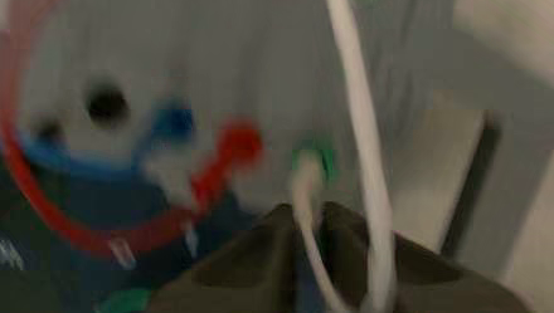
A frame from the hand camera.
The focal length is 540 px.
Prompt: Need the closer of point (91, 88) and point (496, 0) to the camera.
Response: point (91, 88)

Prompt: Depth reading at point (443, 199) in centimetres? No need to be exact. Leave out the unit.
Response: 25

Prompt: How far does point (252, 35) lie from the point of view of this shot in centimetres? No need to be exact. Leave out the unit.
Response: 15

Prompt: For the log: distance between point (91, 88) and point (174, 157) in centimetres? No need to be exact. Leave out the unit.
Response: 4

